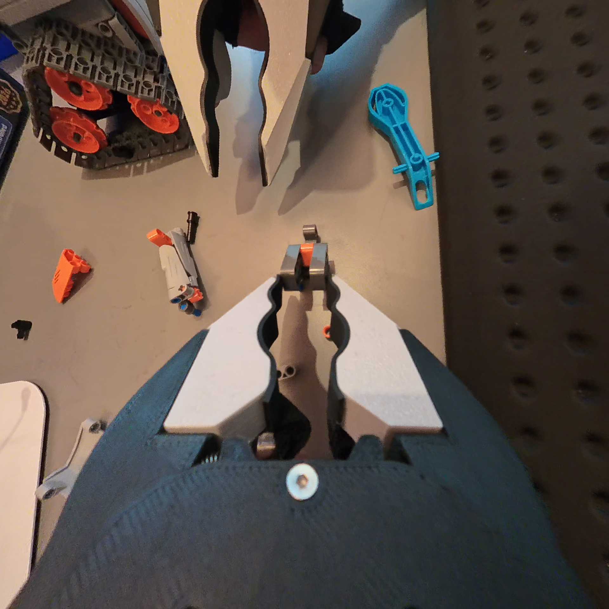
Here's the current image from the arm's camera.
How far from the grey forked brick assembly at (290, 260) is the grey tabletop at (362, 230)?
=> Best guess: 60 mm.
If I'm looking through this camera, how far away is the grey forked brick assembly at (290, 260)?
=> Close to 145 mm.
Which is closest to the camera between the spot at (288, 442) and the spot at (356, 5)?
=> Looks like the spot at (288, 442).
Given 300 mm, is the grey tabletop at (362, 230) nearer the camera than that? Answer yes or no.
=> yes
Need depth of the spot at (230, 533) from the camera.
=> 43 mm from the camera.
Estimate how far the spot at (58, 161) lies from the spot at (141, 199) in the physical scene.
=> I get 121 mm.
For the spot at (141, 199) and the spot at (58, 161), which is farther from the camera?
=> The more distant is the spot at (58, 161).
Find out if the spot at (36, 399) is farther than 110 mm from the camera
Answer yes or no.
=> yes
